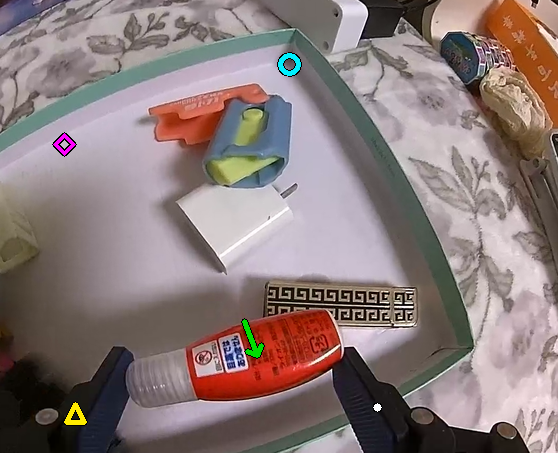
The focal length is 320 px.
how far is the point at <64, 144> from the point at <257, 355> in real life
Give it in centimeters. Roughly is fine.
20
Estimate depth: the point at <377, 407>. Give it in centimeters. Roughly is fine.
8
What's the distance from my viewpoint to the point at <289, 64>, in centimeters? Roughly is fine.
22
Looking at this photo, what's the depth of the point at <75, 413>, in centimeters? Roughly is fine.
6
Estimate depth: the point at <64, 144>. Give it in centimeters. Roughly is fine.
19
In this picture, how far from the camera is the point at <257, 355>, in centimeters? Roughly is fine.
10
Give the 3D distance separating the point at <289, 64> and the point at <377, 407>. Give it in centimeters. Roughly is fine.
23
